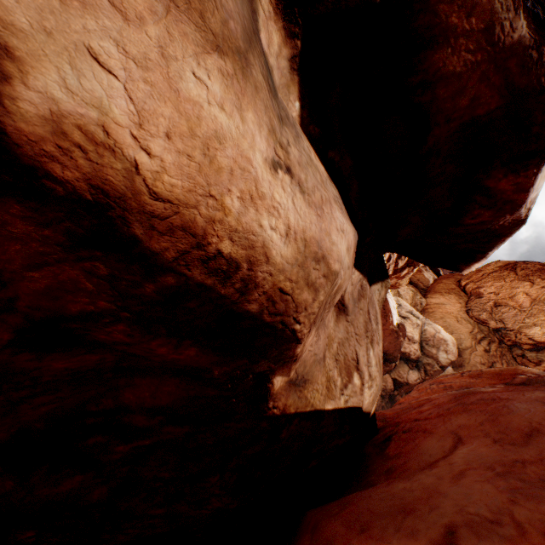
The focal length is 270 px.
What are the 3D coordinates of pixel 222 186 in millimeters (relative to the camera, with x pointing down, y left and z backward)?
(-437, 252, -1379)

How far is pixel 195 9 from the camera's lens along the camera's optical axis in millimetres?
1083

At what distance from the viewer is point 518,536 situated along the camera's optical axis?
1.53 metres

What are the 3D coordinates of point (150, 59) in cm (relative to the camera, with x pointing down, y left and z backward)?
(-80, 46, -103)

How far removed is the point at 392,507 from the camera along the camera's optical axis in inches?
82.8

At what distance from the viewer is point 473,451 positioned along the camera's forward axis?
3.02 meters

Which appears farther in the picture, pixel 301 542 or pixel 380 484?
pixel 380 484

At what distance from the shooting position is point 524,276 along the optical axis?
32969mm

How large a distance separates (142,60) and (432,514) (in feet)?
9.82

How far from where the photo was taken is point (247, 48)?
138 centimetres

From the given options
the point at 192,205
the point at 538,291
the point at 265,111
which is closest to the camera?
the point at 192,205

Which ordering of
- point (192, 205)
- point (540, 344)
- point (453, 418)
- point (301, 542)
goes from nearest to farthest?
1. point (192, 205)
2. point (301, 542)
3. point (453, 418)
4. point (540, 344)

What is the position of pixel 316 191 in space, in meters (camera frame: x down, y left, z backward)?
(-0.63, -0.34, -2.11)

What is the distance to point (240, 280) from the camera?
1569 millimetres

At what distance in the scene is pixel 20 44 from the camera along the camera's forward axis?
0.83 metres

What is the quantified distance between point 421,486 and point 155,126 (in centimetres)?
329

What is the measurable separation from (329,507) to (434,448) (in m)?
2.03

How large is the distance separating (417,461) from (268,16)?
487cm

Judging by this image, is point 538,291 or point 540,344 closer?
point 540,344

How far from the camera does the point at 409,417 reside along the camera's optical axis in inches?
218

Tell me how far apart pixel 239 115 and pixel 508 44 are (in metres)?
2.82

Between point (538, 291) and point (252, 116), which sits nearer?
point (252, 116)

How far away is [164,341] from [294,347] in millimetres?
913
